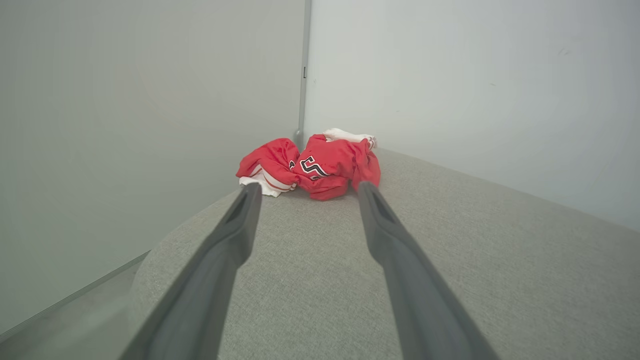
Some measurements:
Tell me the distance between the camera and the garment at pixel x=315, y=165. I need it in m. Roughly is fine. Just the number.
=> 0.35
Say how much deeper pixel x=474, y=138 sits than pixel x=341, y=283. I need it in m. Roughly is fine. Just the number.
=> 0.39
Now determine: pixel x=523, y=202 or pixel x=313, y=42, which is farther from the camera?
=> pixel x=313, y=42
